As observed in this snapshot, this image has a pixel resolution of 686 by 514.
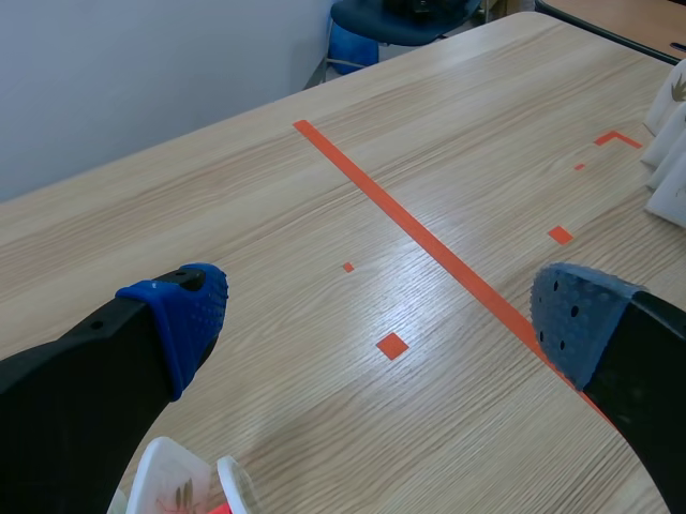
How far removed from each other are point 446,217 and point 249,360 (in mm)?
245

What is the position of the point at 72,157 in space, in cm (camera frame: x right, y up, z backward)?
(-54.8, 21.5, -83.2)

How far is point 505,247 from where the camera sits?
1.369 ft

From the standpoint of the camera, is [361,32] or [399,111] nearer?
[399,111]

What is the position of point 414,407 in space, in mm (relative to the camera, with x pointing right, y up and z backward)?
(52, -109, -324)

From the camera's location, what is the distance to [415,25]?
146.5cm

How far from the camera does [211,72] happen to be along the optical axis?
1131 millimetres

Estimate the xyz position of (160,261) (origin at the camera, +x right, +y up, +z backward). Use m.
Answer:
(-0.184, 0.004, -0.415)

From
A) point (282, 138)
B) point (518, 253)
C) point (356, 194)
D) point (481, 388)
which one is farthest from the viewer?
point (282, 138)

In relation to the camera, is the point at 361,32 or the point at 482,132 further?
the point at 361,32

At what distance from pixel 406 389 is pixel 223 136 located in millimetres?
390

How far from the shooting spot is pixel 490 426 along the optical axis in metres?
0.314

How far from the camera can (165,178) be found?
491 millimetres

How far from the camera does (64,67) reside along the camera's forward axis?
0.765m

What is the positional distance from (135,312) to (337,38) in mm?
1931

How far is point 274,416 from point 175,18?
1.003 metres

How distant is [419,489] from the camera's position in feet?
0.949

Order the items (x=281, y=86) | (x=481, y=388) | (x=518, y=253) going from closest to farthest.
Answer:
(x=481, y=388) < (x=518, y=253) < (x=281, y=86)

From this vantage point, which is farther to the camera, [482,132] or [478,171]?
[482,132]

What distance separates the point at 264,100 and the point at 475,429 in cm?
134.4

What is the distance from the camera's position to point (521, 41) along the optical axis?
675 millimetres

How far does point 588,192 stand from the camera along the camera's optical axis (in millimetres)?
463

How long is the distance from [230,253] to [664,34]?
31.02 inches
